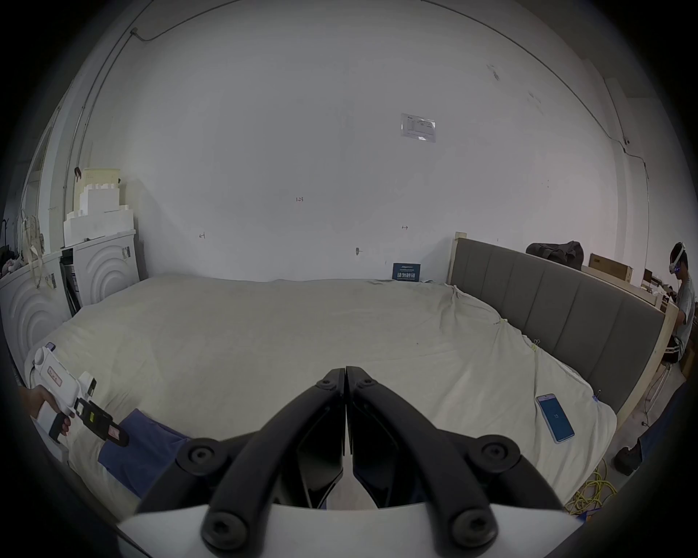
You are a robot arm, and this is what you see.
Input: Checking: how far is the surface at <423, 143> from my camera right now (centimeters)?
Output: 100.4 cm.
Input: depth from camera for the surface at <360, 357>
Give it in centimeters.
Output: 52.5 cm.
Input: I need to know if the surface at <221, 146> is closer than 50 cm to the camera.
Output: No.
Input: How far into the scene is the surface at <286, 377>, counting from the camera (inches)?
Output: 17.2 in.
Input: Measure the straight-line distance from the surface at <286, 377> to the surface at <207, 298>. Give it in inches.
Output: 24.9 in.
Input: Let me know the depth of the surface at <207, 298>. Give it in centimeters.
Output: 80.0 cm.
